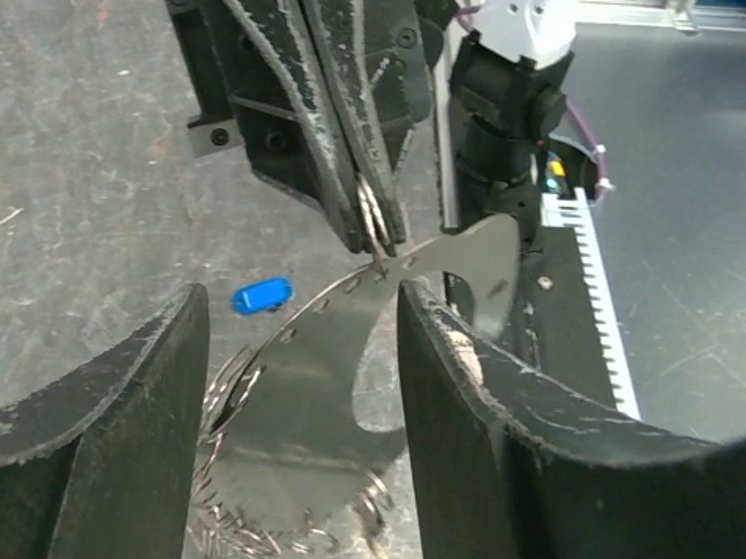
- Check: the blue key @ (262, 295) lies to the left of the end effector?
= yes
- Would a 20 inches advance of the TCP along its approach vector fall short of the blue key @ (262, 295)?
= no
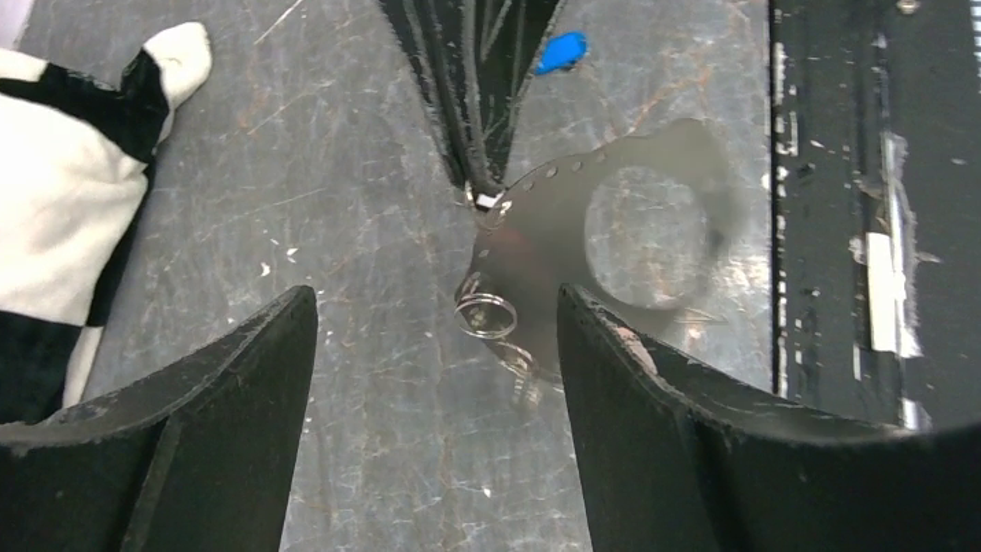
- Check: the pillow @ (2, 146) lies to the left of the end effector?
= yes
- Would a 3.9 inches advance of the TCP along its approach vector fall short of the pillow?
= yes
